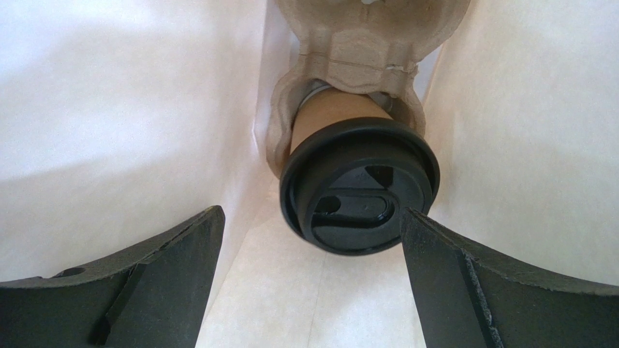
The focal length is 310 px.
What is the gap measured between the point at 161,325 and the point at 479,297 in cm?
8.7

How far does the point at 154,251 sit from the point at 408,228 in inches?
3.89

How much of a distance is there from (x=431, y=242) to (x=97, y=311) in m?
0.10

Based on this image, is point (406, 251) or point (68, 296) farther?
point (406, 251)

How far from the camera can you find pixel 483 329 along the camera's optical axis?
0.253 ft

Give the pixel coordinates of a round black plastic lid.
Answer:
[357,170]

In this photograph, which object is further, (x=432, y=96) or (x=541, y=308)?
(x=432, y=96)

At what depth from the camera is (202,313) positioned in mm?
122

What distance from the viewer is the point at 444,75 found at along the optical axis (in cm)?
22.6

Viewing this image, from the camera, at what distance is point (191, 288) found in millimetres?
110

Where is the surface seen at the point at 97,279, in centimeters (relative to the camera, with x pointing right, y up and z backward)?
(-4.6, -2.2, -6.5)

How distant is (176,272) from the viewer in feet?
0.32

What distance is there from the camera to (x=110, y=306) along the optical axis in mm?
67

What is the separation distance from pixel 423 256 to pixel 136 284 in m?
0.10

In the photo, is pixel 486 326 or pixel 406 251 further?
pixel 406 251

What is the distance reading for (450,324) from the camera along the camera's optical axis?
3.77 inches

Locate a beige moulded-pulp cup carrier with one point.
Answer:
(363,43)

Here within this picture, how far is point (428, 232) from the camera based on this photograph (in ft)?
0.38

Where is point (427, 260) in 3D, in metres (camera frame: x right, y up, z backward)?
(0.042, -0.031, -0.115)
